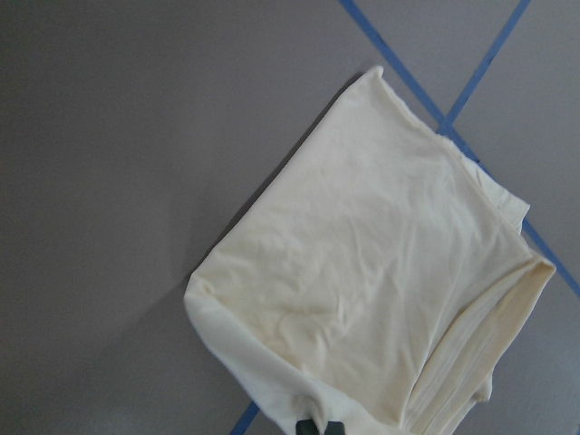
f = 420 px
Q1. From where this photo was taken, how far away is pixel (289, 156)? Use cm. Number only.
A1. 31.9

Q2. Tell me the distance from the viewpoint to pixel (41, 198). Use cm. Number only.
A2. 25.4

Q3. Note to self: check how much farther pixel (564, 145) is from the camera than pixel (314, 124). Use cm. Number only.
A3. 11.2

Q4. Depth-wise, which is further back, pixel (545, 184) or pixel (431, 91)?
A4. pixel (545, 184)

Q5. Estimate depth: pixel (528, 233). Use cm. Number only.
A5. 42.3

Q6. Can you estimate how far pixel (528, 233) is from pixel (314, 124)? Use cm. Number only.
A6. 25.8

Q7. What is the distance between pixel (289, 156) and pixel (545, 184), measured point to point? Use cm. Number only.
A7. 28.0

